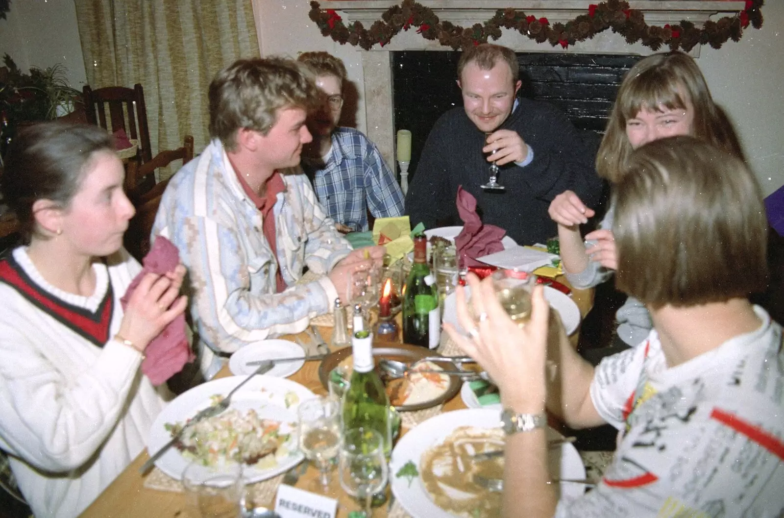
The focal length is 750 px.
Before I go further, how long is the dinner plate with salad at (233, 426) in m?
0.28
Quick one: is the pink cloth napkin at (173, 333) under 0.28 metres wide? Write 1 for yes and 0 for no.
1
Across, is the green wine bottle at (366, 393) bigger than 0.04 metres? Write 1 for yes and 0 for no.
1
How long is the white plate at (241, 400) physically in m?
0.29
